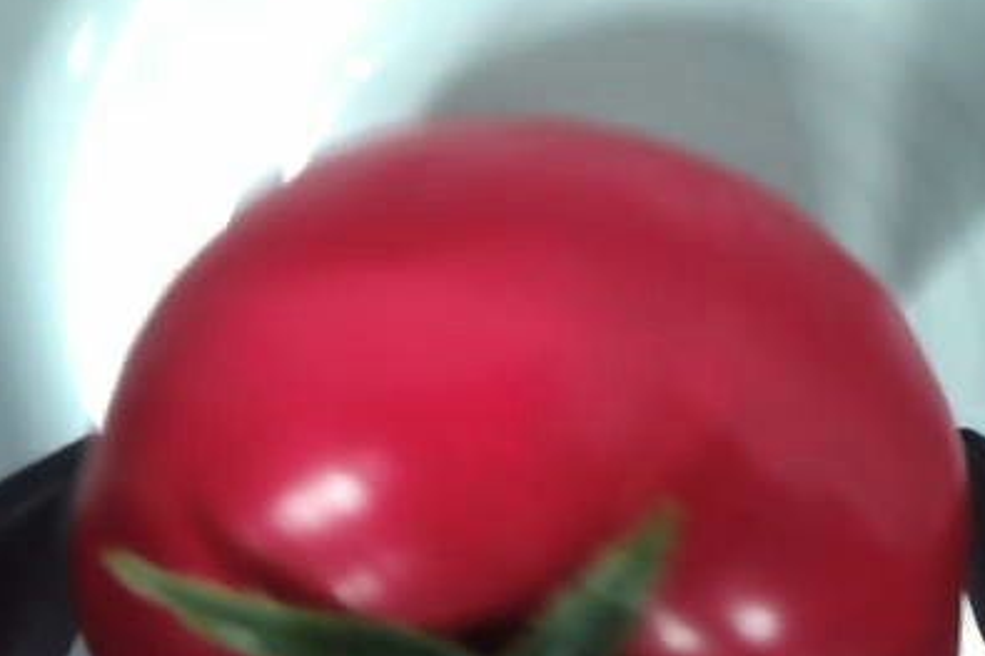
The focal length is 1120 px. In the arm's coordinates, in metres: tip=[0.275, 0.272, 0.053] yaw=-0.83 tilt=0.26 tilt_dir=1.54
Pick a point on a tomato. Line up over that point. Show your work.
Tomato: pixel (507, 350)
Where the gripper would land: (535, 468)
Gap right in the picture ≈ 0.004 m
Gap up in the picture ≈ 0.027 m
Picture right, in the arm's axes = (cos(yaw), sin(yaw)) = (cos(-0.83), sin(-0.83)) = (0.675, -0.738)
Picture up, in the arm's axes = (-sin(yaw), cos(yaw)) = (0.738, 0.675)
Move = gap right × picture right + gap up × picture up = 0.004 × (0.675, -0.738) + 0.027 × (0.738, 0.675) = (0.023, 0.015) m
New position = tip + move = (0.275, 0.272) + (0.023, 0.015) = (0.298, 0.287) m
Length of the move = √(0.023² + 0.015²) = 0.027 m
Already lined up (within 0.02 m)? 0.027 ≥ 0.02, so no
